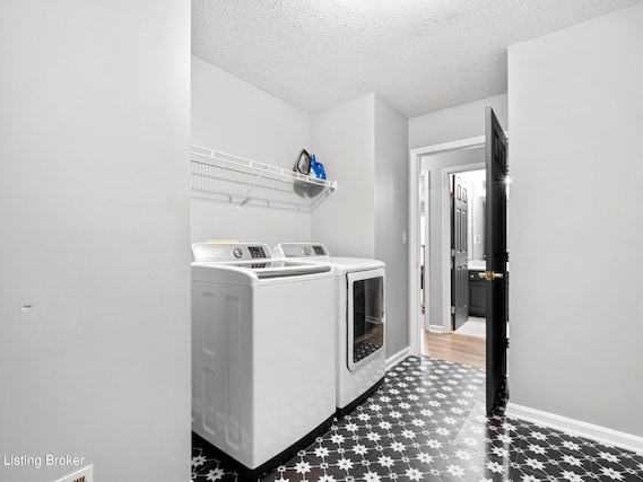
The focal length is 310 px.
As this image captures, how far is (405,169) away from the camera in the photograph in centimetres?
323

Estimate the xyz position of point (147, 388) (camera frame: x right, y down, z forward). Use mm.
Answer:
(-655, 557, 1158)

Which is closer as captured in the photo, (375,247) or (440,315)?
(375,247)

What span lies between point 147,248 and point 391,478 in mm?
1540

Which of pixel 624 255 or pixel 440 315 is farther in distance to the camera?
pixel 440 315

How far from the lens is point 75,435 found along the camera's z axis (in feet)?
3.22

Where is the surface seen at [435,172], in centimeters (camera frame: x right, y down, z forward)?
(153, -93, 416)

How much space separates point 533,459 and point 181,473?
1.75 m

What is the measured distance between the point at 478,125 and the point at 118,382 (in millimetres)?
3198

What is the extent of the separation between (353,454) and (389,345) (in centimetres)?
127

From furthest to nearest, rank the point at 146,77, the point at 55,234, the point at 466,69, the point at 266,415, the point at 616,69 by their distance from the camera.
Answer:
the point at 466,69
the point at 616,69
the point at 266,415
the point at 146,77
the point at 55,234

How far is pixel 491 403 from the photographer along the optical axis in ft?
6.61

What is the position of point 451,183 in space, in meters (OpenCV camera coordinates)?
(1.74, -0.77, 4.15)

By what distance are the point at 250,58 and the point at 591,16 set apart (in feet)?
6.94

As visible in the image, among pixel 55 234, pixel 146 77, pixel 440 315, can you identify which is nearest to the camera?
pixel 55 234

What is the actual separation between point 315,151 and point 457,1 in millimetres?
1692

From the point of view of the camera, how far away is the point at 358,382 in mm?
2160

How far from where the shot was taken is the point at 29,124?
0.90 meters

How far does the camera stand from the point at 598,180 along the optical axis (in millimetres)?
1810

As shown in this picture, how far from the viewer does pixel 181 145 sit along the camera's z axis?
4.14 ft

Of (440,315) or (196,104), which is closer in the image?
(196,104)

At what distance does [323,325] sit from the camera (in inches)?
73.4

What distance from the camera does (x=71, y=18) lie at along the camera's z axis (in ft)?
3.19
